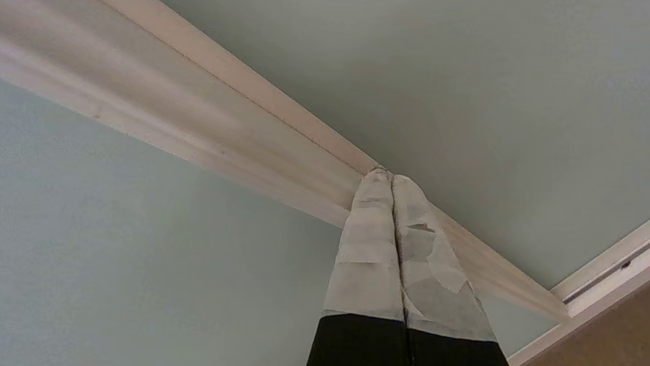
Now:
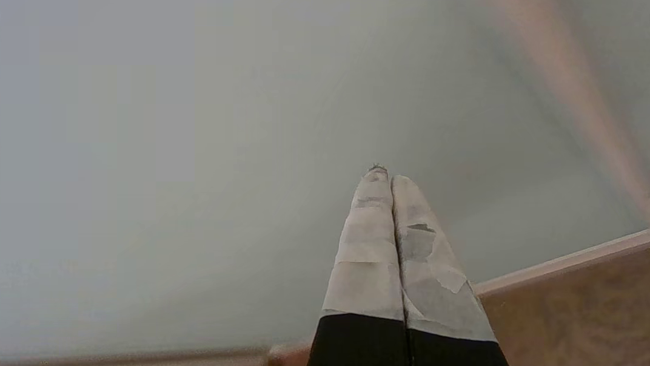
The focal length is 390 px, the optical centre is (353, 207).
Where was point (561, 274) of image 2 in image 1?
out of view
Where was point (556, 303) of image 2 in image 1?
out of view
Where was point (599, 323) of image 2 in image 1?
out of view
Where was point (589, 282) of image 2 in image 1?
out of view
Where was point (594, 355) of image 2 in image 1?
out of view
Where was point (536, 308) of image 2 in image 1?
out of view
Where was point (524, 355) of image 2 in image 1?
out of view
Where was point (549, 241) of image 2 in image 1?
out of view
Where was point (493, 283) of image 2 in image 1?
out of view
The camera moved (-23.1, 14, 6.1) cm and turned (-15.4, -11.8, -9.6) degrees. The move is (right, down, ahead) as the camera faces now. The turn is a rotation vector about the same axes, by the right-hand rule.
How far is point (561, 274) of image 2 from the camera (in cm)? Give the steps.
Same point in image 1: out of view, so can't triangulate
Depth ≈ 73.1 cm
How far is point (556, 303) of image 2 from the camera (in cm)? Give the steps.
Same point in image 1: out of view, so can't triangulate
Depth ≈ 72.7 cm
